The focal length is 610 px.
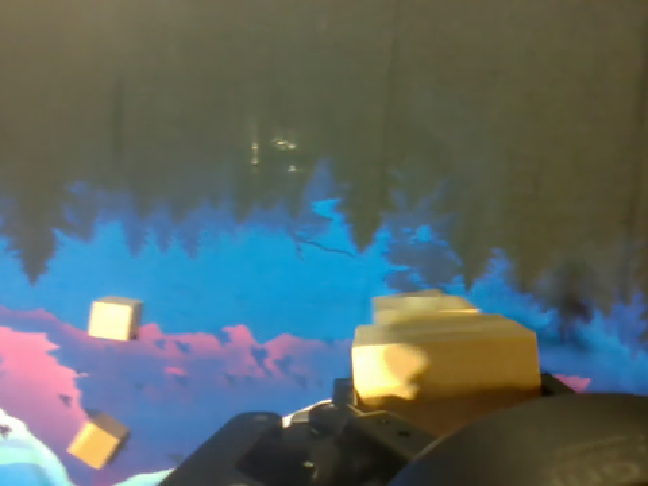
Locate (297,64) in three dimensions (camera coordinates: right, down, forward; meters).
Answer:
(-0.022, -0.152, 0.522)

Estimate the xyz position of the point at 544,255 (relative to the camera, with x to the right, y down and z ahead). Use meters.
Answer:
(0.191, 0.011, 0.523)

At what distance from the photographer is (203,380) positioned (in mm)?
532

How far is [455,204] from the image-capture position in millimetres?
523

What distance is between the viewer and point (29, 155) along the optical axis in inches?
20.78

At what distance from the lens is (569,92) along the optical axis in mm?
519

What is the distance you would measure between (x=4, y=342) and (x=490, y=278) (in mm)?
422

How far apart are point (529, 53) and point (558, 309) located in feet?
0.726

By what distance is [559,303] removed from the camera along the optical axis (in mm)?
524

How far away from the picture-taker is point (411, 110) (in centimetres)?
52.2

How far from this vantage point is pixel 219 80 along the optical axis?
1.716 feet

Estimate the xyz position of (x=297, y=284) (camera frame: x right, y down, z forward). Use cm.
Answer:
(-2.3, 3.6, 52.9)

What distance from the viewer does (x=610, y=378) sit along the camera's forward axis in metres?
0.525

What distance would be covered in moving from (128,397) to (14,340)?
0.109 m

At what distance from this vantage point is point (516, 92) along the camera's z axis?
52.0cm

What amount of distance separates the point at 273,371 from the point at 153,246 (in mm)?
150

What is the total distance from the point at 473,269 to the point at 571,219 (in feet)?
0.311

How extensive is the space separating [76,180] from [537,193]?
1.297ft
